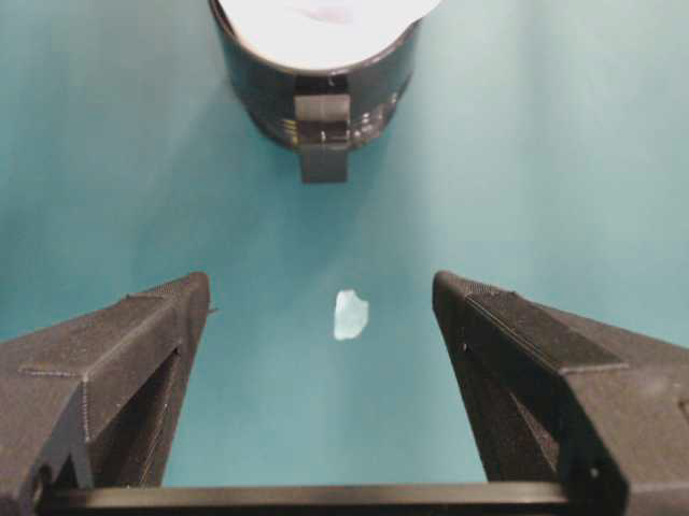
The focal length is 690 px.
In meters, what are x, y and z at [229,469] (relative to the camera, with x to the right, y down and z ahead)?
(-0.035, 0.074, 0.234)

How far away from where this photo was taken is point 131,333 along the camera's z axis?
11.3 centimetres

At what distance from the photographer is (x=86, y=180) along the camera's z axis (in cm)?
26.7

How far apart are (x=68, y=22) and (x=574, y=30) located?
0.214m

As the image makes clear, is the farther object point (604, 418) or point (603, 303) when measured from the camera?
point (603, 303)

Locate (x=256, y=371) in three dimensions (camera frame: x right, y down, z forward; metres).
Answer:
(-0.027, 0.042, 0.244)

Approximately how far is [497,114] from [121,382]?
210 millimetres

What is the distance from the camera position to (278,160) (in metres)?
0.269

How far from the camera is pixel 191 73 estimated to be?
0.923 ft

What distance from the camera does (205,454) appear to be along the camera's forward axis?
23.5cm

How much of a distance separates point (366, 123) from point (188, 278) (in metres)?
0.116

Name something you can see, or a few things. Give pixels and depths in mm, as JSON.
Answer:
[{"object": "holder", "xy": [318, 102], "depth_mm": 204}]

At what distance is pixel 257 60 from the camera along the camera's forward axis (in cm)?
20.8

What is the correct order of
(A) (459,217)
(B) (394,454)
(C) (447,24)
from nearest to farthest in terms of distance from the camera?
1. (B) (394,454)
2. (A) (459,217)
3. (C) (447,24)

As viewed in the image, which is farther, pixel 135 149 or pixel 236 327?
pixel 135 149

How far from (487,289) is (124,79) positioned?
0.198 metres

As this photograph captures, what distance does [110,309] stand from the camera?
0.127 meters

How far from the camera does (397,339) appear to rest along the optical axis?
247 millimetres
